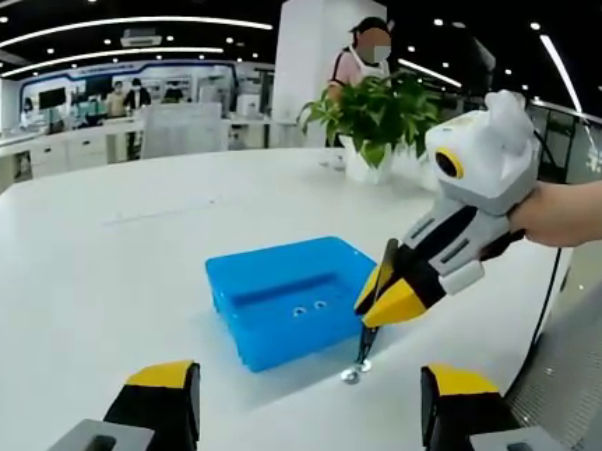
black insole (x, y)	not visible
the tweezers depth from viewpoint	23.4 centimeters
